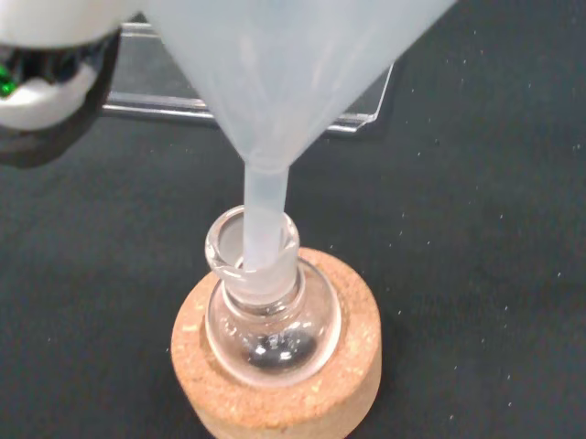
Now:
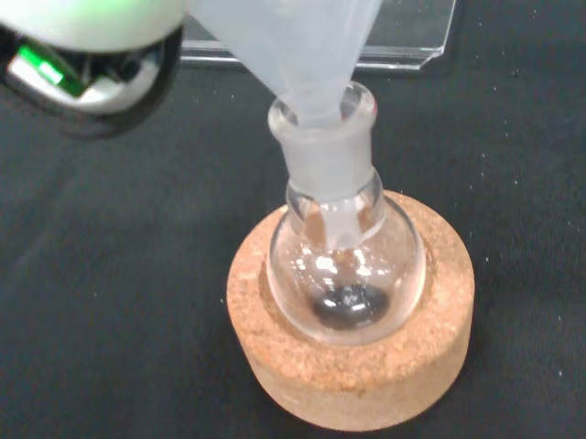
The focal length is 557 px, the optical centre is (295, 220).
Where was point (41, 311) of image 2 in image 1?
[1, 354]
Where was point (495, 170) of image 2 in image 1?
[412, 230]
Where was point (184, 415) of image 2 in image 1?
out of view
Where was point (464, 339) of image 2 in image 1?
[372, 381]
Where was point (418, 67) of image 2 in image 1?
[354, 129]
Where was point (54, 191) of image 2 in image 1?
[15, 239]
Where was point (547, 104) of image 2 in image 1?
[459, 172]
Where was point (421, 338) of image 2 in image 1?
[334, 382]
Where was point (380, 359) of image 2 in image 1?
[299, 401]
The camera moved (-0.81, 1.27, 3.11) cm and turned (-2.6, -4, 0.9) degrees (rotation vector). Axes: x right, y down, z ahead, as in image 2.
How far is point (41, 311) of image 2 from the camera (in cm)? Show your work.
In image 1: (1, 354)
Lens distortion: small
Corrected for the turn = (1, 354) rotated by (2.6, 4, -0.9) degrees = (53, 328)
Shift in y = 328 - 311 = 17 px
Pixels from centre = 328 - 220 = 108 px
Depth = (focal length × move down - pixels from centre × move ahead) / shift = (557 × 1.27 - 108 × 3.11) / 17 = (707.39 - 335.88) / 17 = 371.51 / 17 = 21.9 cm
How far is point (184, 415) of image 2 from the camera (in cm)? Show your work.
In image 1: out of view, so can't triangulate
Estimated depth ≈ 18.6 cm
